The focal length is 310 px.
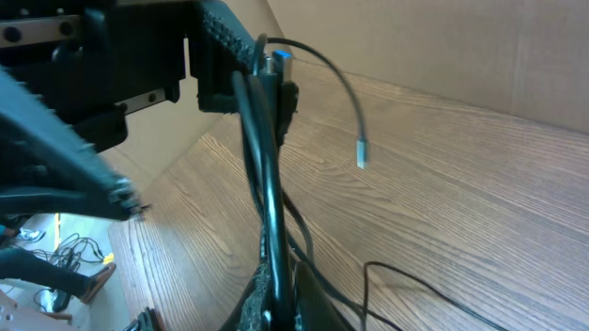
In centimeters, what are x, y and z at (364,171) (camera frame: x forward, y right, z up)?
(62.3, 14.2, -1.2)

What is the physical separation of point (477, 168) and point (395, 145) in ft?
0.52

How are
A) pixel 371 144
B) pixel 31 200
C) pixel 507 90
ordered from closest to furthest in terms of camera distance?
1. pixel 31 200
2. pixel 507 90
3. pixel 371 144

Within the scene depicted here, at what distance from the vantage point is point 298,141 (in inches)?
30.23

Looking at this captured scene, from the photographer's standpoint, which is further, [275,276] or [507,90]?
[507,90]

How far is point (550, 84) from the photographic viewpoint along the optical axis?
458 millimetres

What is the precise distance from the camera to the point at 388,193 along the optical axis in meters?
0.57

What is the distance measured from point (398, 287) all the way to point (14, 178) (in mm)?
476

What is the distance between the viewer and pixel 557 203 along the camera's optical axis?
1.431ft

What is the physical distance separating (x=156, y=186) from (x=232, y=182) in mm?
317

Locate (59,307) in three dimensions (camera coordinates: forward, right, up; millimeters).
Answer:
(2052, -1606, -974)

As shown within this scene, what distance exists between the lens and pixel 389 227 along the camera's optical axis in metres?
0.53

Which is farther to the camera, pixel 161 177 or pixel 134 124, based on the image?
pixel 161 177

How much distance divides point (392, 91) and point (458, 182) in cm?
29.4

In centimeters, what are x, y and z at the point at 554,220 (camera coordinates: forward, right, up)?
(42.5, 36.3, -7.7)

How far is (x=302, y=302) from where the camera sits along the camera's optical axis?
67mm

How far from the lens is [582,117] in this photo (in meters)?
0.46

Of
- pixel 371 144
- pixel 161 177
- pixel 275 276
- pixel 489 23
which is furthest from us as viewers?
pixel 161 177

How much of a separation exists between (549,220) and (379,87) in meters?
0.44

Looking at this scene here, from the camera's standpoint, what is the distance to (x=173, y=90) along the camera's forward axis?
193mm

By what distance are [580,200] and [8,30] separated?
605 millimetres

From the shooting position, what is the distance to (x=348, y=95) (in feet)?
2.58

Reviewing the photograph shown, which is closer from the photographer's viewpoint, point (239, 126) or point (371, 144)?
point (371, 144)
